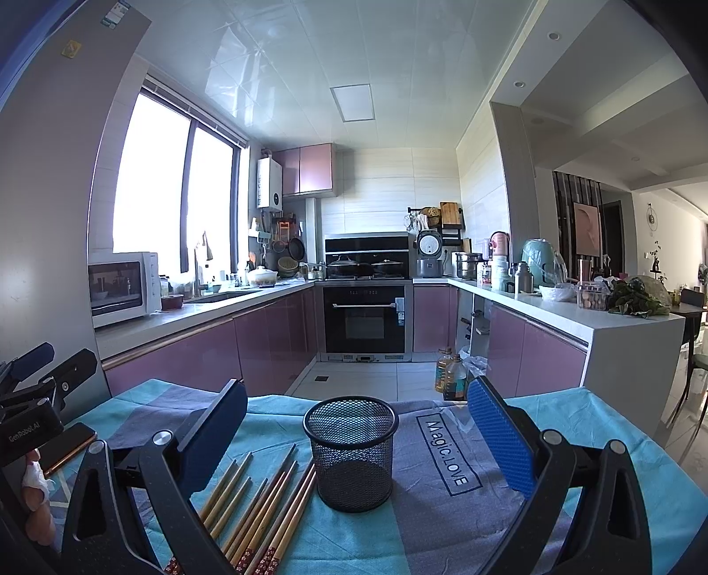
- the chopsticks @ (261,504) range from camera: 20 cm
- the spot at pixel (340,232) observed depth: 290 cm
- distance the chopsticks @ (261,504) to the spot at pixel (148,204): 176 cm
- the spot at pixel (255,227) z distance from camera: 231 cm
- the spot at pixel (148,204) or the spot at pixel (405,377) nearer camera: the spot at pixel (148,204)
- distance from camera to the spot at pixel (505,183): 152 cm
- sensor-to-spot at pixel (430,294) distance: 237 cm
